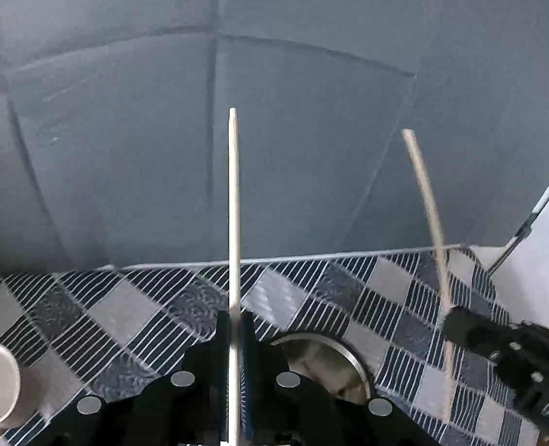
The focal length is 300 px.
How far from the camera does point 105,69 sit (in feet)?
0.649

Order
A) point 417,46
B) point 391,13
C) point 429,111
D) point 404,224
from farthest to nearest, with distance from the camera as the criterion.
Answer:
1. point 404,224
2. point 429,111
3. point 417,46
4. point 391,13

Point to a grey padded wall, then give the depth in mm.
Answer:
(209, 125), 266 mm

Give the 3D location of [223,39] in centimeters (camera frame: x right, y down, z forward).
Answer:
(-3.6, -15.1, 20.9)

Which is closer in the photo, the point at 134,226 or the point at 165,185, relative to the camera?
the point at 165,185

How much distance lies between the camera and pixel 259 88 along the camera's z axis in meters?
0.250

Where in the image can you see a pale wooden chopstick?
(233, 221)

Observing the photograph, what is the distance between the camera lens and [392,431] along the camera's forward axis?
0.184 feet

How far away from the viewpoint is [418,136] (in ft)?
1.083

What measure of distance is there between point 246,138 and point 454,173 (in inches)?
12.73

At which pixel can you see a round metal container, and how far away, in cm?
[335,359], 21.7 cm

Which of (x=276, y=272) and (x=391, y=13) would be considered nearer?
(x=391, y=13)

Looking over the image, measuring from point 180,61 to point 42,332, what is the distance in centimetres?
37.1

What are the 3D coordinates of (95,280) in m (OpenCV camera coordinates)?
(-0.253, 0.080, 0.366)

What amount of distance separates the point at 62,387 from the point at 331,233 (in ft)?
1.391

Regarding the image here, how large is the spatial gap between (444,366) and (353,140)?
372 mm

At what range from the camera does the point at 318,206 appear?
0.385 m

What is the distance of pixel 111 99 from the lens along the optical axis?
219mm

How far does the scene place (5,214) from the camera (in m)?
0.262

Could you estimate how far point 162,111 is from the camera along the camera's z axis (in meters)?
0.243
